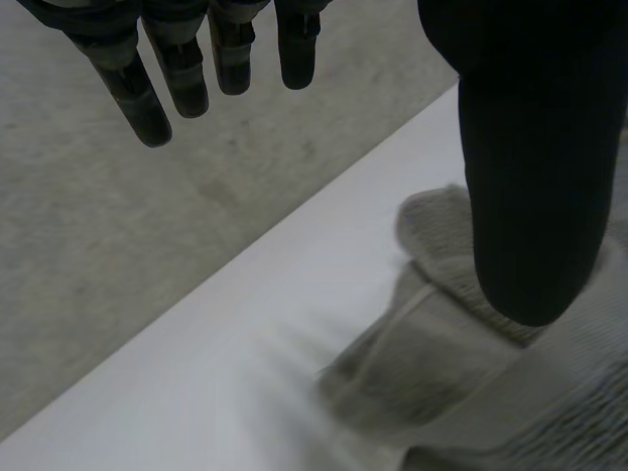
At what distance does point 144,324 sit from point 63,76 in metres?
0.362

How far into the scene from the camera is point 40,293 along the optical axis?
20.80 inches

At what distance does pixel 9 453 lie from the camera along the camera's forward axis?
0.471 meters

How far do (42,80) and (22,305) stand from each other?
0.297m

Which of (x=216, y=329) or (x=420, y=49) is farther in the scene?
(x=420, y=49)

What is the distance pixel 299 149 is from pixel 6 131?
417mm

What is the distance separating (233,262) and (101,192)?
213mm

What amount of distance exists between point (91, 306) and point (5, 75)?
316mm

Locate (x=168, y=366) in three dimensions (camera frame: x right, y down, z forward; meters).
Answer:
(-0.161, 0.145, 0.435)

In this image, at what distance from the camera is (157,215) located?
59.4 centimetres

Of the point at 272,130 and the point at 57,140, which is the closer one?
the point at 57,140

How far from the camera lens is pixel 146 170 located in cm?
58.1

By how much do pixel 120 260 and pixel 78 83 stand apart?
0.249m

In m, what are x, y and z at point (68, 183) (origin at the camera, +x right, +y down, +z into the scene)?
(-0.335, -0.071, 0.534)

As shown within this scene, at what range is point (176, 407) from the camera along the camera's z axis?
35.3 centimetres

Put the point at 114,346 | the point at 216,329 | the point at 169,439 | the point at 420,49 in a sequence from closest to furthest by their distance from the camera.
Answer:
1. the point at 169,439
2. the point at 216,329
3. the point at 114,346
4. the point at 420,49

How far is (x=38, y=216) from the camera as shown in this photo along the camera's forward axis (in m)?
0.521

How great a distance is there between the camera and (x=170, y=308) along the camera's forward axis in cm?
59.9

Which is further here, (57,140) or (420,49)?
(420,49)

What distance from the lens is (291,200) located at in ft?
2.287

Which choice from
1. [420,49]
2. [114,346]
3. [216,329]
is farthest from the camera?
[420,49]

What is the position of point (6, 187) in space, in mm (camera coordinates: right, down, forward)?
(-394, -62, 502)

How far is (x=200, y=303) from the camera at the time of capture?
554 millimetres
